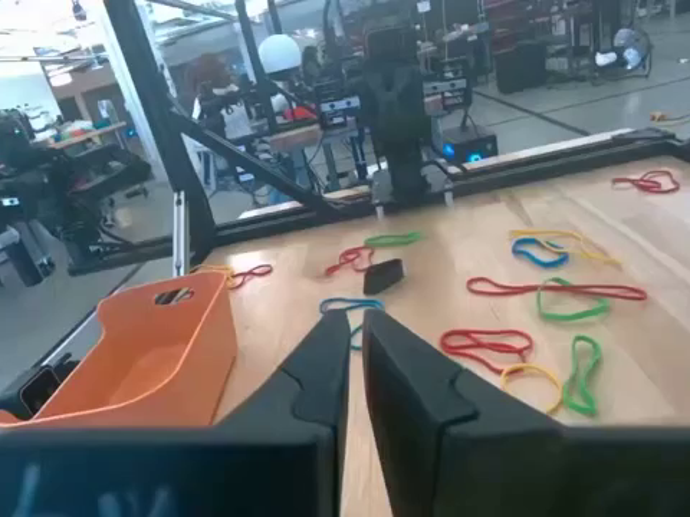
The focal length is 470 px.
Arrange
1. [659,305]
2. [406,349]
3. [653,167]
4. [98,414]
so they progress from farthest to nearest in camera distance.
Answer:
[653,167] > [659,305] > [98,414] > [406,349]

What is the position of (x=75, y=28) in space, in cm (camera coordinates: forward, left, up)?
(457.2, 273.8, 234.8)

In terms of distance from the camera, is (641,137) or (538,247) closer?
(538,247)

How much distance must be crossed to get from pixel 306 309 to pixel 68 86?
5203mm

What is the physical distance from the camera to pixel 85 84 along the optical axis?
4618 millimetres

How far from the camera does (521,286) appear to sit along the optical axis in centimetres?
46.4

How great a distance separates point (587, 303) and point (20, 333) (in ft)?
11.26

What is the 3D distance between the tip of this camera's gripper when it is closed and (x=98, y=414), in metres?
0.24

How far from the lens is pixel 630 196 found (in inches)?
23.70

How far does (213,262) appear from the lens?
0.73 metres

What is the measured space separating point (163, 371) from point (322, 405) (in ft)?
1.44

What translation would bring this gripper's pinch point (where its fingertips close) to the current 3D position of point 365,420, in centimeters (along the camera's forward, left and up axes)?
(23.1, -1.1, -9.8)

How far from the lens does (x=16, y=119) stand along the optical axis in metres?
0.69

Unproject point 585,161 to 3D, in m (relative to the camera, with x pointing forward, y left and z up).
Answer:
(0.726, -0.360, 0.146)

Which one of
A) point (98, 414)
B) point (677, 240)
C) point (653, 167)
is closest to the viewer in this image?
point (98, 414)

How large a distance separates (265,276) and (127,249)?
0.35 meters

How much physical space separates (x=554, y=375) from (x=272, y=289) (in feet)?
1.13

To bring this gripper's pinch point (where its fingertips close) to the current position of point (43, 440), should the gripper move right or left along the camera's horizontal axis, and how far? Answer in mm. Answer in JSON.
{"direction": "left", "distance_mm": 26}

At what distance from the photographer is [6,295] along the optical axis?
3.73 m

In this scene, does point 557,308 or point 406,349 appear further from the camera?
point 557,308

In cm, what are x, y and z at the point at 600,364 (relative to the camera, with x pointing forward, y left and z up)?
(34.3, -18.0, -7.5)

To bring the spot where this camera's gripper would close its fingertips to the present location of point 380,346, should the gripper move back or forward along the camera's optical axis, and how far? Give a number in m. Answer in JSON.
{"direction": "back", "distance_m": 0.021}

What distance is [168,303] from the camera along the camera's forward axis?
47.2 cm

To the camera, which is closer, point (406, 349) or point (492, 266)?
point (406, 349)

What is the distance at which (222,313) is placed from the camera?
0.40m

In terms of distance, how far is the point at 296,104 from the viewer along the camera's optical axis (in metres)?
2.35

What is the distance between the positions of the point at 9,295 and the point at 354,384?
4357 mm
